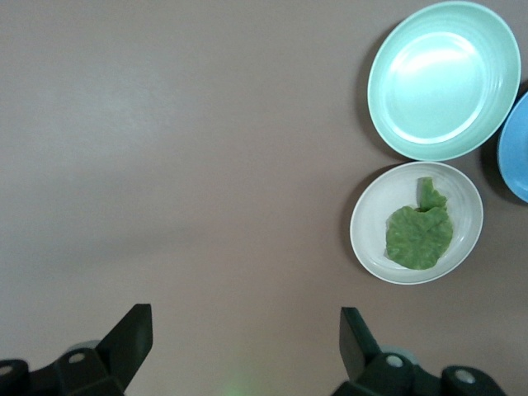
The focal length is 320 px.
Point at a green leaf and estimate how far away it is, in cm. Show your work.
Pixel: (418, 235)
Edge pixels: (386, 237), (450, 239)
Apparent span = sqrt((450 - 386)^2 + (239 - 237)^2) = 64 px
True span ≈ 10.0 cm
Distance from the camera = focal length * true span / apparent span = 320 * 10.0 / 64 = 50.0 cm
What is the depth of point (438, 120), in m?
0.450
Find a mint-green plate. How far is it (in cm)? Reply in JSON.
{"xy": [444, 78], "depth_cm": 43.4}
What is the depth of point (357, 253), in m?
0.494
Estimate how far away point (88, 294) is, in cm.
54.6
